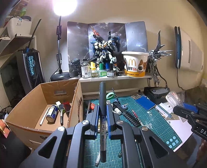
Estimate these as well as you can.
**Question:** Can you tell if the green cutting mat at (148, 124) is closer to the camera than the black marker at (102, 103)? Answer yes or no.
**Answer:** no

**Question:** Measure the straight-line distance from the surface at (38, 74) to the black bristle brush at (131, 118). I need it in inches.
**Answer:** The straight-line distance between the surface at (38, 74) and the black bristle brush at (131, 118) is 24.5 inches.

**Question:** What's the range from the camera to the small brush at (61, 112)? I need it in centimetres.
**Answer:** The range from the camera to the small brush at (61, 112) is 33.9 centimetres.

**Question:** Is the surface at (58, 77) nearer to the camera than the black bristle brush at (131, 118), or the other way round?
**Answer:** Measured from the camera, the closer of the black bristle brush at (131, 118) and the surface at (58, 77) is the black bristle brush at (131, 118).

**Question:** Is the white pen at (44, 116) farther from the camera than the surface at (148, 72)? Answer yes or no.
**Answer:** no

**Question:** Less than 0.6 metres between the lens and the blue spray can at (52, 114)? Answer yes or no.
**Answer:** yes

